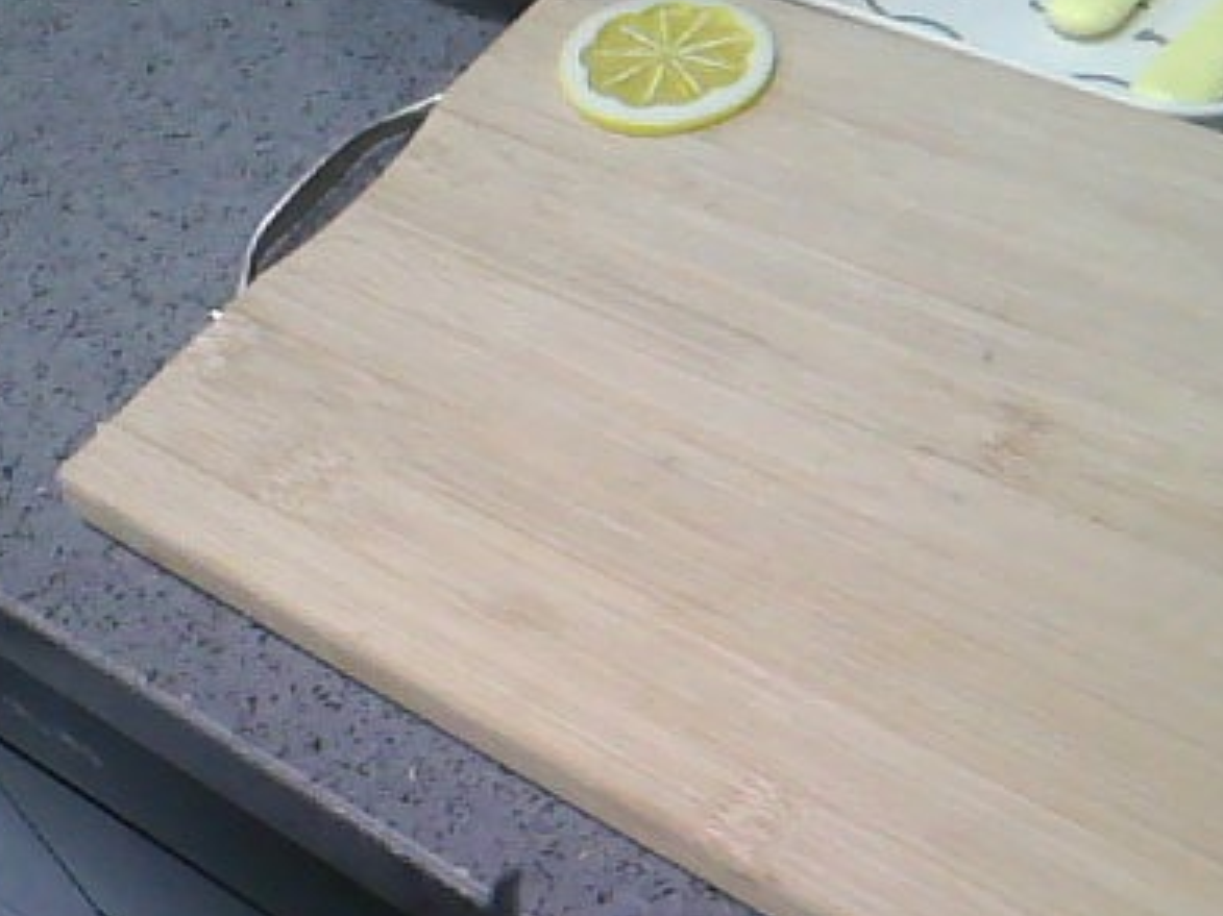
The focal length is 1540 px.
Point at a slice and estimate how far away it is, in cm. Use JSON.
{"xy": [664, 64], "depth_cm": 42.2}
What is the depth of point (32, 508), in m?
0.39
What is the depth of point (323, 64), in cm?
47.1
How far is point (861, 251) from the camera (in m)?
0.38
